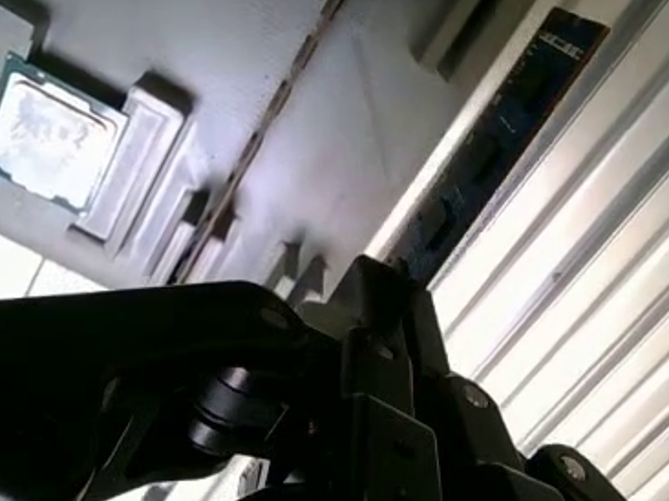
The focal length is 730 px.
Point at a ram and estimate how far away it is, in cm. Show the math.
Pixel: (514, 114)
Opposite edges: (405, 272), (582, 19)
Apparent span = sqrt((582 - 405)**2 + (272 - 19)**2) = 309 px
Real span ~ 5.9 cm
Depth = focal length * real span / apparent span = 730 * 5.9 / 309 = 13.9 cm
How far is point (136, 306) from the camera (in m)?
0.096
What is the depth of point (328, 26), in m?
0.213
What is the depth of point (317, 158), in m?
0.233
